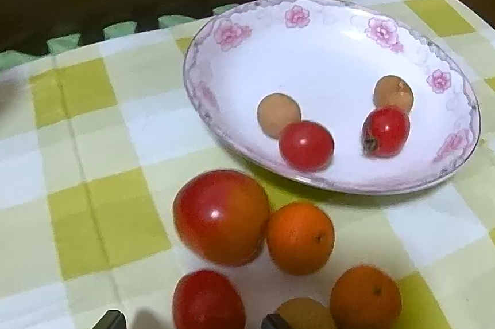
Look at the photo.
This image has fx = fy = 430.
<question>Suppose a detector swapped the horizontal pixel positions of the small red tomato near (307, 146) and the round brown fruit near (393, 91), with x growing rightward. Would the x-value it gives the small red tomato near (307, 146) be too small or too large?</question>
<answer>too large</answer>
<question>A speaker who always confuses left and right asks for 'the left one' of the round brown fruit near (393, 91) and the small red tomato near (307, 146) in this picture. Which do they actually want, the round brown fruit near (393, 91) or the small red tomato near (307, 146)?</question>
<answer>the round brown fruit</answer>
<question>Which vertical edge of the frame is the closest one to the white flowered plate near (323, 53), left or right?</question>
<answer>right</answer>
